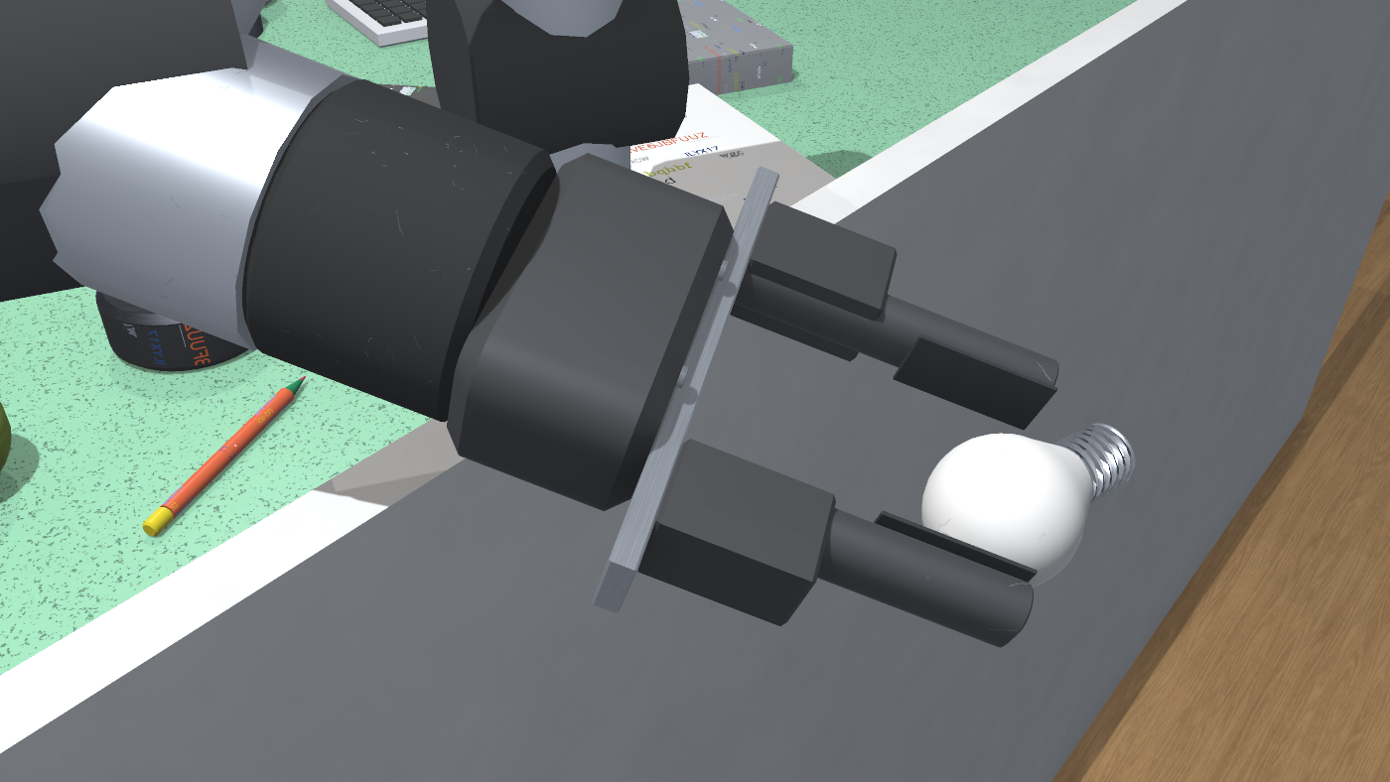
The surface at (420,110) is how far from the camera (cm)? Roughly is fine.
About 26 centimeters.

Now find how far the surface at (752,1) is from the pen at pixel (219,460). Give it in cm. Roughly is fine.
About 75 centimeters.

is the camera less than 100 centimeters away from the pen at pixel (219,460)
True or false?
True.

